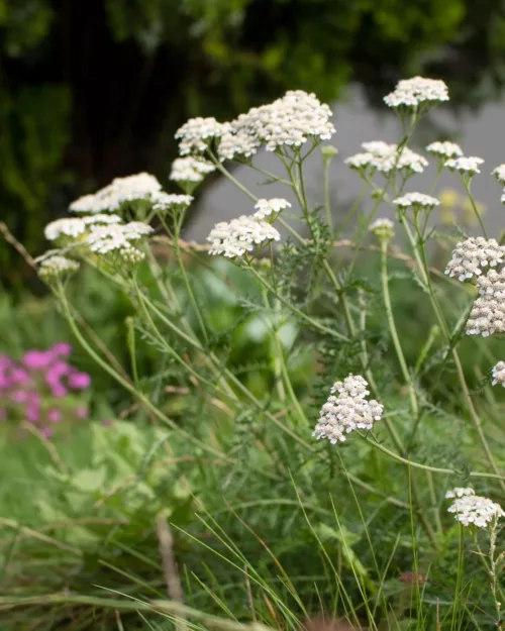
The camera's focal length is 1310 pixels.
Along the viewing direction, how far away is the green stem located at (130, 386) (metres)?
0.91 m

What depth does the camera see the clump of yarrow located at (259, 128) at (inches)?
32 in

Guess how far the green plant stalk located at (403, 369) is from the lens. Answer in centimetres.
86 cm

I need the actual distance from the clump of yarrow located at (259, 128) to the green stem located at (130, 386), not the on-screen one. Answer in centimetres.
21 cm

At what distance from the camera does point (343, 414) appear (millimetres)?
692 mm

